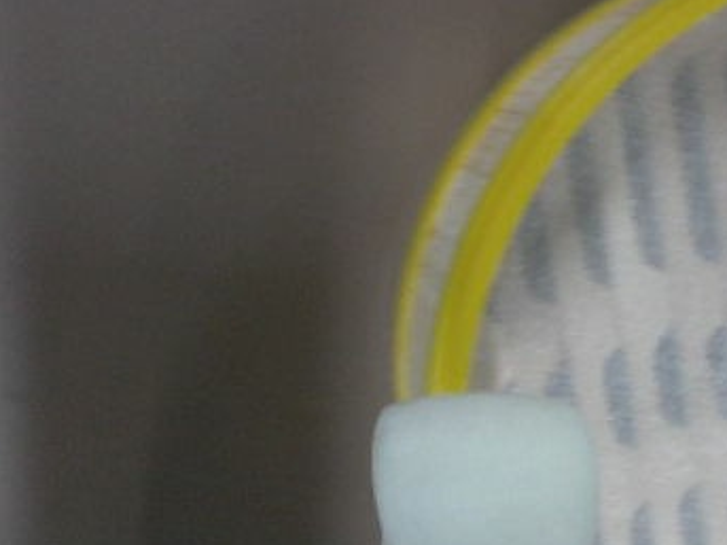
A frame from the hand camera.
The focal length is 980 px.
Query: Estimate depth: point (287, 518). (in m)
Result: It's about 0.298 meters away.
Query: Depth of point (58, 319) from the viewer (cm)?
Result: Point (58, 319) sits about 27.8 centimeters away.
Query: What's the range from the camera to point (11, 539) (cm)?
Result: The depth is 28.9 centimeters.
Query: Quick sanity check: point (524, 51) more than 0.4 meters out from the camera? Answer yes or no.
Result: no
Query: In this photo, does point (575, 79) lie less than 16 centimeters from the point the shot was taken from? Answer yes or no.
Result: no
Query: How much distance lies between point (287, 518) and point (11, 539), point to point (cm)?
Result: I get 7.9 centimeters.
